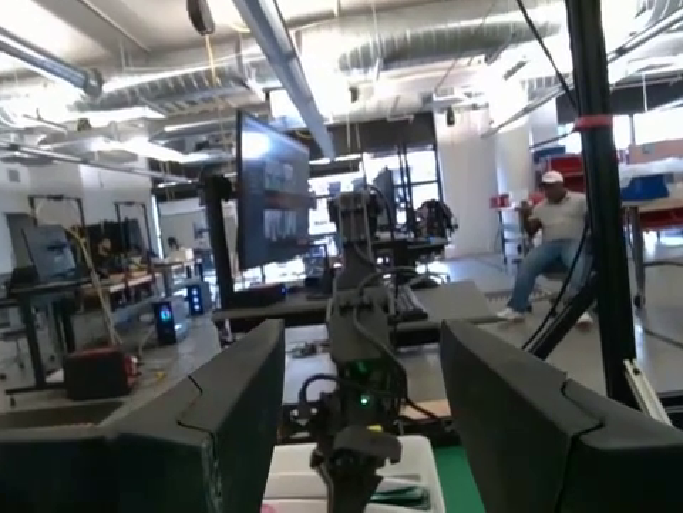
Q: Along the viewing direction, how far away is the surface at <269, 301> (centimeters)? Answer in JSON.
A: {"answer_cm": 134.6}
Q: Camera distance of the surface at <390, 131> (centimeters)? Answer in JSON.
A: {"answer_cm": 574.8}
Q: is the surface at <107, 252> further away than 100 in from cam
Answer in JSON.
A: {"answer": true}
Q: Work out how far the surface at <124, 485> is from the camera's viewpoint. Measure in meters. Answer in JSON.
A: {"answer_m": 0.035}
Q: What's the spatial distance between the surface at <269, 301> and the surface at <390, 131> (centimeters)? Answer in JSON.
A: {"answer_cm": 477.9}
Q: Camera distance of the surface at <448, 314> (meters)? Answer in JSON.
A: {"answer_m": 1.299}
